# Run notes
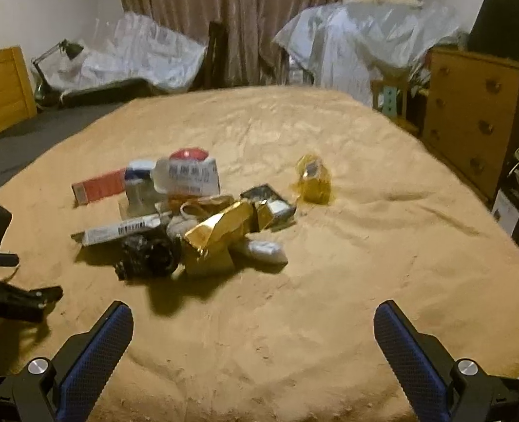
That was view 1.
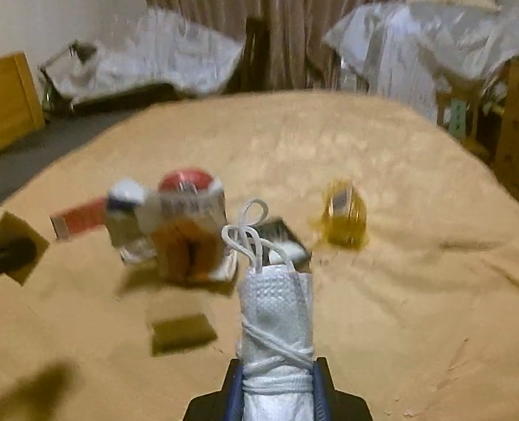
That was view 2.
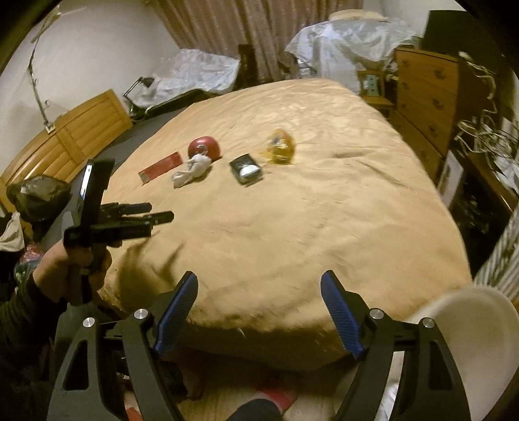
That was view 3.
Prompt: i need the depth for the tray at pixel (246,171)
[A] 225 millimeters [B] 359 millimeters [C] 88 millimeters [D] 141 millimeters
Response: [B] 359 millimeters

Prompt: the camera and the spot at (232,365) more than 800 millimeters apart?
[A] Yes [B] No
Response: [B] No

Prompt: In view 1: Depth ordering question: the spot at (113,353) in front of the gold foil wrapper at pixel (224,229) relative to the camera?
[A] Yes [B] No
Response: [A] Yes

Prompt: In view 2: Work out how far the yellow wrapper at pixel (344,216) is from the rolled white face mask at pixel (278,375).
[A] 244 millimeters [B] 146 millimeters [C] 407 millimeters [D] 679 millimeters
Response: [A] 244 millimeters

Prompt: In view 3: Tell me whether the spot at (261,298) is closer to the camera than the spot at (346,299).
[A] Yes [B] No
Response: [B] No

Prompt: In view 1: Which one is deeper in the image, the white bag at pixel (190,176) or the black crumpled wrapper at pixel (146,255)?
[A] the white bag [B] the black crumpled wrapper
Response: [A] the white bag

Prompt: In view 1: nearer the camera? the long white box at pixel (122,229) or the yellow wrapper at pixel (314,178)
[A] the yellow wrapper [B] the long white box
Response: [B] the long white box

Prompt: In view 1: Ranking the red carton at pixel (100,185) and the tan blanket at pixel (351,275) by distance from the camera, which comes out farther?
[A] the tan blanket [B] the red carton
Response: [B] the red carton

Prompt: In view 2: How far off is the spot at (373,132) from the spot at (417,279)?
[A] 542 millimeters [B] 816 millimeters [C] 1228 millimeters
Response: [A] 542 millimeters

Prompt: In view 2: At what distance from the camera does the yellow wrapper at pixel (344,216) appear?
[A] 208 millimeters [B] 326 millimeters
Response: [B] 326 millimeters

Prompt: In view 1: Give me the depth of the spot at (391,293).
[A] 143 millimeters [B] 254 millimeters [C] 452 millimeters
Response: [B] 254 millimeters

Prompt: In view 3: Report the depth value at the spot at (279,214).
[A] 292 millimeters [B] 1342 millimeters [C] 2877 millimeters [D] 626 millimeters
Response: [A] 292 millimeters

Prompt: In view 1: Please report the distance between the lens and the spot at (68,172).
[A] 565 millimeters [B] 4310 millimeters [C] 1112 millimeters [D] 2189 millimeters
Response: [A] 565 millimeters

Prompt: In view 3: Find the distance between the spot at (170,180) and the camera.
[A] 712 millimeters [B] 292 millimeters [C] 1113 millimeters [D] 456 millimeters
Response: [D] 456 millimeters

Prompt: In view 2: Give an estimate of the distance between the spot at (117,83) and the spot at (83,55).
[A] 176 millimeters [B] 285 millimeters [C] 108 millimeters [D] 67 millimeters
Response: [B] 285 millimeters

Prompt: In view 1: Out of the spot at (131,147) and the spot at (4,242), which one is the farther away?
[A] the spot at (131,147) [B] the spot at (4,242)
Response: [A] the spot at (131,147)

